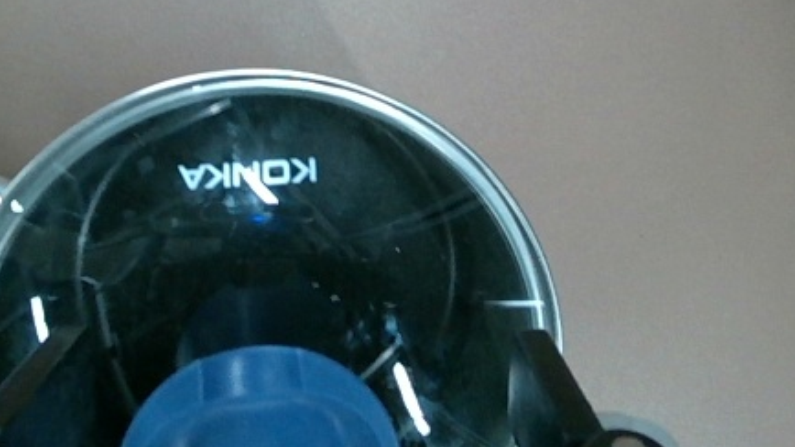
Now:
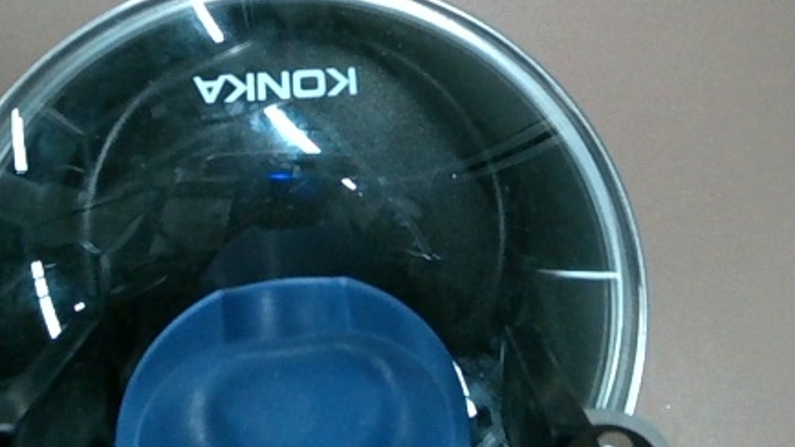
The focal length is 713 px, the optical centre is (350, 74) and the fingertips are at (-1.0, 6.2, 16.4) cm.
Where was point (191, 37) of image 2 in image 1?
[175, 129]
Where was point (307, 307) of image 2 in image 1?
[270, 371]
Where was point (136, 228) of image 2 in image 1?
[133, 266]
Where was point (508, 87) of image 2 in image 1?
[446, 167]
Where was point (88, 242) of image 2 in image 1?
[90, 277]
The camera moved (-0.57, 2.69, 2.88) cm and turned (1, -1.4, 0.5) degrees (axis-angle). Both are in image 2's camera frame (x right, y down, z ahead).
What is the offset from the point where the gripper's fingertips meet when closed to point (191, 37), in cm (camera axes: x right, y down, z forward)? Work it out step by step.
Match in image 1: (175, 129)
Lens distortion: small
Corrected for the turn = (175, 129) rotated by (-1, 1.4, -0.5) degrees = (194, 143)
Shift in y = 143 - 37 = 106 px
Pixels from centre = 143 - 74 = 69 px
Depth = (focal length * move down - pixels from centre * move ahead) / shift = (713 * 2.69 - 69 * 2.88) / 106 = (1917.97 - 198.72) / 106 = 1719.25 / 106 = 16.2 cm
Right of the camera = (x - centre x) * depth / focal length = (191 - 350) * 16.2 / 713 = -3.6 cm
Down from the camera = (y - centre y) * depth / focal length = (37 - 74) * 16.2 / 713 = -0.8 cm
From the fingertips = (right, down, depth) - fingertips = (-3.6, -0.8, 16.2) - (-1.0, 6.2, 16.4) = (-2.6, -7.0, -0.2) cm
Is that point where the fingertips would close? no
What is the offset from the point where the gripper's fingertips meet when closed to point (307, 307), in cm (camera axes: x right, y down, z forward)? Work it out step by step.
Match in image 1: (270, 371)
Lens distortion: small
Corrected for the turn = (270, 371) rotated by (-1, 1.4, -0.5) degrees = (290, 386)
Shift in y = 386 - 307 = 79 px
Pixels from centre = 386 - 74 = 312 px
Depth = (focal length * move down - pixels from centre * move ahead) / shift = (713 * 2.69 - 312 * 2.88) / 79 = (1917.97 - 898.56) / 79 = 1019.41 / 79 = 12.9 cm
Right of the camera = (x - centre x) * depth / focal length = (307 - 350) * 12.9 / 713 = -0.8 cm
Down from the camera = (y - centre y) * depth / focal length = (307 - 74) * 12.9 / 713 = 4.2 cm
From the fingertips = (right, down, depth) - fingertips = (-0.8, 4.2, 12.9) - (-1.0, 6.2, 16.4) = (0.2, -2.0, -3.5) cm
Is that point where the fingertips would close? no
